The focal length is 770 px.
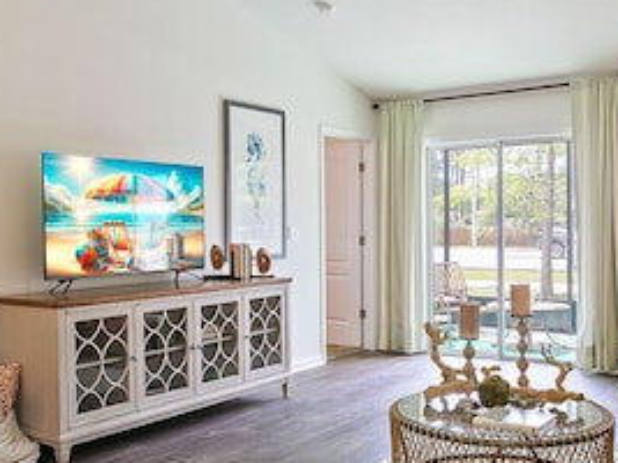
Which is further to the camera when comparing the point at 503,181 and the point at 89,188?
the point at 503,181

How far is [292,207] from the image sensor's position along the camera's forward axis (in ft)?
20.4

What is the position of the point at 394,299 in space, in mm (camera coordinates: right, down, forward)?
(792, 633, 7024)

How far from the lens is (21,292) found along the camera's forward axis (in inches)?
169

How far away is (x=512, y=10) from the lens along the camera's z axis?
5187 mm

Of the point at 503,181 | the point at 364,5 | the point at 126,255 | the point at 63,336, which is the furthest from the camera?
the point at 503,181

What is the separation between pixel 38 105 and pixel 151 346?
4.80 feet

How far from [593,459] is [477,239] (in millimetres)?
3791

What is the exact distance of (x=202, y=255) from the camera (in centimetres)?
507

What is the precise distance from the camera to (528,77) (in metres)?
6.29

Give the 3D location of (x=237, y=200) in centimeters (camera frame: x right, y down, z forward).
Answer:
(-51, -22, 566)

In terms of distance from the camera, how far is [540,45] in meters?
5.66

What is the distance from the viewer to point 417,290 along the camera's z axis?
692 cm

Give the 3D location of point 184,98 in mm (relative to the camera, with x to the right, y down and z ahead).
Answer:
(-822, -874, 5285)

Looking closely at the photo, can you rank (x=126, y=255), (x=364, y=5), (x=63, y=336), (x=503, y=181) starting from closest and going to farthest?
(x=63, y=336) → (x=126, y=255) → (x=364, y=5) → (x=503, y=181)

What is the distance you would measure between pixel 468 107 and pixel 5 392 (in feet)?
14.8

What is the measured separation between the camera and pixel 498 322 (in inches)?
263

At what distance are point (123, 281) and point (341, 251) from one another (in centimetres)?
288

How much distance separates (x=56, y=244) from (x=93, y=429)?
99 centimetres

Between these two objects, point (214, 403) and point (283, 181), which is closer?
point (214, 403)

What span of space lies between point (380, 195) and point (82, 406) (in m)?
3.87

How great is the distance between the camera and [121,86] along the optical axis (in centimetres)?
488

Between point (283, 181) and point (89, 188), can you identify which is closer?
point (89, 188)
